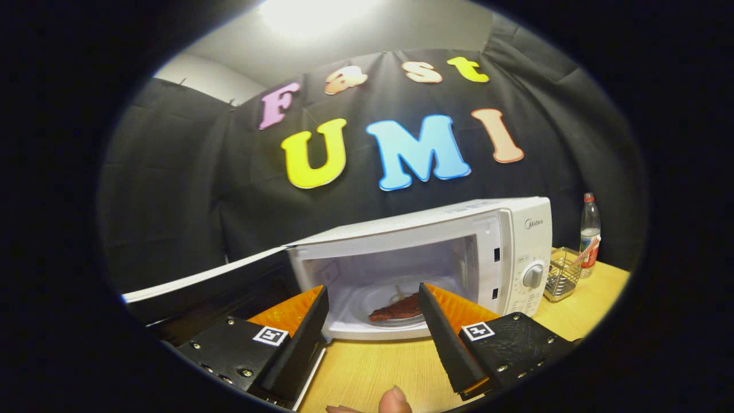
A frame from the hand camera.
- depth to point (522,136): 21.5 inches
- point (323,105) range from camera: 28.4 inches
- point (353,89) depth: 27.6 inches
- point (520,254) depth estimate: 6.3 inches
